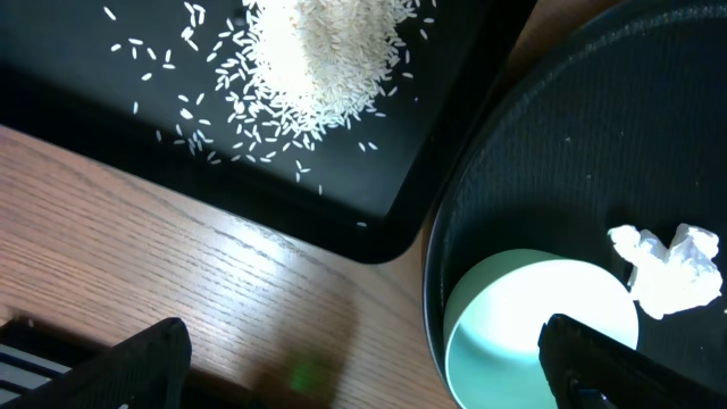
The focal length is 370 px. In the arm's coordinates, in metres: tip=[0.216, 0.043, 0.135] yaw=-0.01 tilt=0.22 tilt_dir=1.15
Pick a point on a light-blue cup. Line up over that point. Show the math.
Light-blue cup: pixel (526, 284)
Where the gripper would land: (344, 199)
Error right in the picture ~ 0.124 m
Error up in the picture ~ -0.060 m
Picture right, in the arm's axes = (cos(yaw), sin(yaw)) = (cos(-0.01), sin(-0.01)) = (1.000, -0.010)
Picture up, in the arm's axes = (-sin(yaw), cos(yaw)) = (0.010, 1.000)
Move = error right * picture right + error up * picture up = 0.124 * (1.000, -0.010) + (-0.060) * (0.010, 1.000) = (0.123, -0.061) m
New position = tip + move = (0.216, 0.043) + (0.123, -0.061) = (0.339, -0.018) m
Distance to move = sqrt(0.123**2 + (-0.061)**2) = 0.137 m
Lined up to begin with (within 0.02 m)? 0.137 >= 0.02, so no
